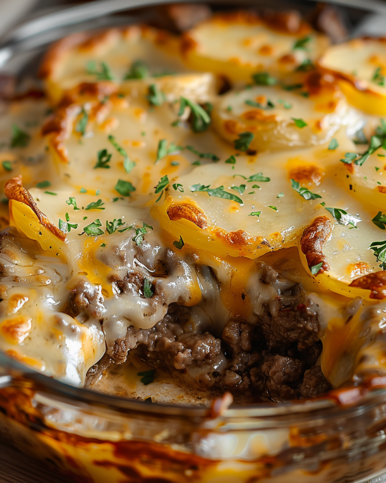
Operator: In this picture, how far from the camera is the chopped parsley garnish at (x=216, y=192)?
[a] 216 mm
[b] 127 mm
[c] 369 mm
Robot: a
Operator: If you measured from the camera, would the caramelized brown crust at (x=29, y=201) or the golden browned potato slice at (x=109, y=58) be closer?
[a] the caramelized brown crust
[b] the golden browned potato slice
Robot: a
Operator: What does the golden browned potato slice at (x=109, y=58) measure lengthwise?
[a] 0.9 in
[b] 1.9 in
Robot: b
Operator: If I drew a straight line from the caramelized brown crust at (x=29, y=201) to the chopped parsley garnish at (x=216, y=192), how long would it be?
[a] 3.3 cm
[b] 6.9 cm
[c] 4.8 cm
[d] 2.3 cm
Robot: c
